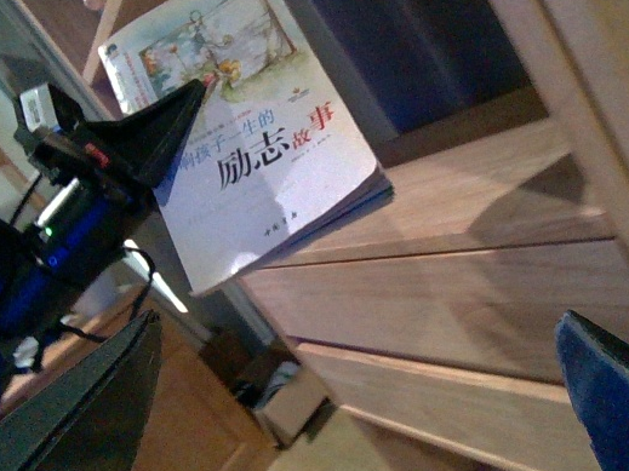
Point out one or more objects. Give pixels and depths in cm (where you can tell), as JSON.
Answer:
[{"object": "paperback", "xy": [256, 142], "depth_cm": 29.0}, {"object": "cardboard box", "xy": [286, 402]}, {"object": "wooden cabinet", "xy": [195, 444]}]

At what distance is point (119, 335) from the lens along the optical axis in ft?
0.291

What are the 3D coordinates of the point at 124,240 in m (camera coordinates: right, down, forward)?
(-0.123, 0.003, 0.312)

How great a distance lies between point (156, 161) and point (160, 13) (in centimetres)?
11.0

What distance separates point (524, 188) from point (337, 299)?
0.287m

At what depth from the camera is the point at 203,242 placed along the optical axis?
288 millimetres

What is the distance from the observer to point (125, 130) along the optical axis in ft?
0.971

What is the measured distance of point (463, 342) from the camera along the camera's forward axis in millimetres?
473

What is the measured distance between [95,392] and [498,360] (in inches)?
17.41

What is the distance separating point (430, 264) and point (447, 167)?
14.2 centimetres

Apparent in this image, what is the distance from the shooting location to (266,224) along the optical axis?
0.277 metres

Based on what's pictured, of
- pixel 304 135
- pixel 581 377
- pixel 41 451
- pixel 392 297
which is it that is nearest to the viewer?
pixel 41 451

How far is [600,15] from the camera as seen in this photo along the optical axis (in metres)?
0.220

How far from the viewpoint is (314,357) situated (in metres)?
0.793

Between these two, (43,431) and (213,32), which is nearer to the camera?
(43,431)

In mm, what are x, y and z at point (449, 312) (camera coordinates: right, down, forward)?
(127, 73, 457)

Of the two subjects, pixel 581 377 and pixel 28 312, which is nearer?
pixel 581 377

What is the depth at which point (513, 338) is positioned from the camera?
41.9cm
